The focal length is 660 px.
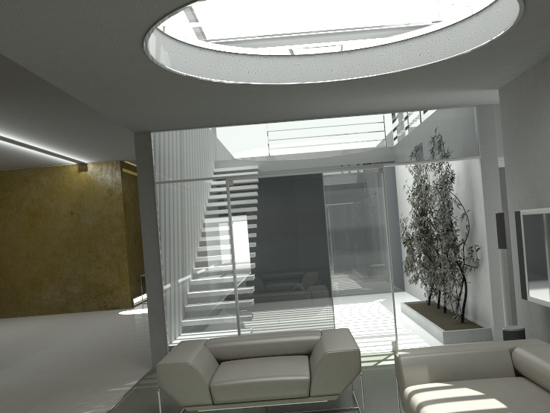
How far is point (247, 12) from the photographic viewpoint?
458 cm

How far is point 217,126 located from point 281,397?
12.2 feet

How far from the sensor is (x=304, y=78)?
5649 millimetres

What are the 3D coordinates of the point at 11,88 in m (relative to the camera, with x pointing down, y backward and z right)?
(-1.33, -7.55, -2.97)

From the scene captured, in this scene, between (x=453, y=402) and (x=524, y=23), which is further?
(x=524, y=23)

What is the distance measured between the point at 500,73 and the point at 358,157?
203 cm

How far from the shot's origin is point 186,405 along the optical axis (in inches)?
185

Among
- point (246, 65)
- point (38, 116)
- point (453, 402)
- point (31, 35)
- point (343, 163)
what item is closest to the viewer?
point (453, 402)

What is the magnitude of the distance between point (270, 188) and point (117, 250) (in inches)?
320

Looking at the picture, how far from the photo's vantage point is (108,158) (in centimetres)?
1426

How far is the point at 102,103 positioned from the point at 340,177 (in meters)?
2.80

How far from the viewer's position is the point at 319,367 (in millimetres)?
4685

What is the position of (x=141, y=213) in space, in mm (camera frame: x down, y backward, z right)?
(78, -7539, -1517)

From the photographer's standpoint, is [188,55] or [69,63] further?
[188,55]

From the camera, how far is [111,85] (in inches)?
207

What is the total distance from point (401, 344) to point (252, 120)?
315 centimetres

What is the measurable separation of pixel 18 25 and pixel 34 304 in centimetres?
1214

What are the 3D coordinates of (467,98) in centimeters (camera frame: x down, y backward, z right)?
(-115, -702, 206)

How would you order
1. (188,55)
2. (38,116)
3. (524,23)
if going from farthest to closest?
(38,116), (188,55), (524,23)

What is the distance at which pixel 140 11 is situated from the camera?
362cm

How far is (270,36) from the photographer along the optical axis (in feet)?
17.0

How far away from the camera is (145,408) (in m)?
5.77
